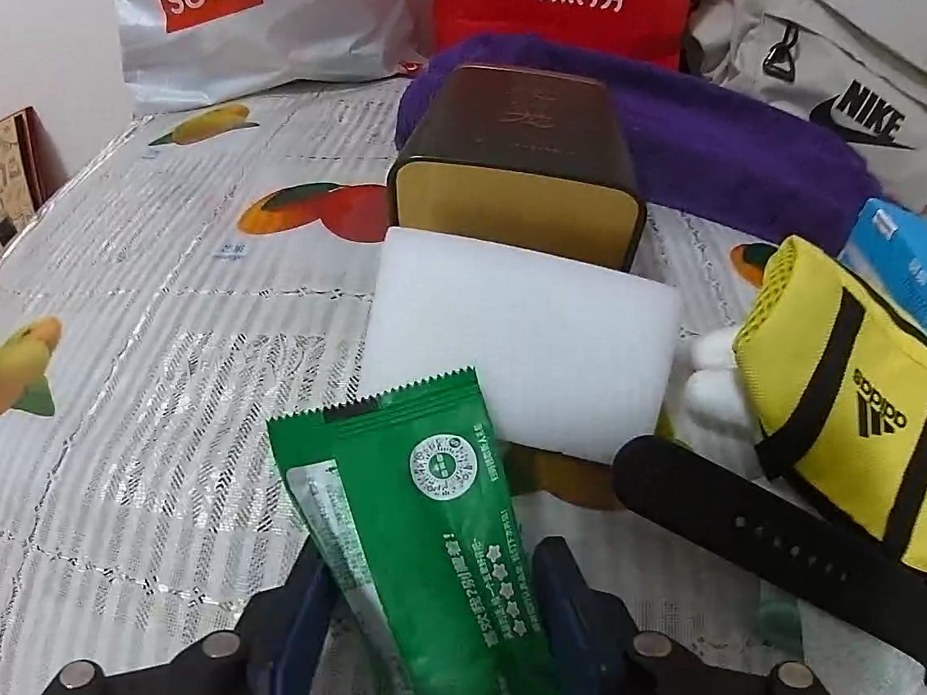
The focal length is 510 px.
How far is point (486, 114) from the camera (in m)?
0.154
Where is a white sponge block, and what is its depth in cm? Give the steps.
Location: (568, 344)
Opposite edges: (371, 311), (666, 380)
Size in pixels = √((666 - 371)² + (380 - 311)²) = 303 px
Physical size ≈ 8.1 cm
Depth = focal length · physical size / size in pixels = 510 · 8.1 / 303 = 13.6 cm
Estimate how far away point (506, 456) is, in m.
0.146
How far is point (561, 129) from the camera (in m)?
0.149
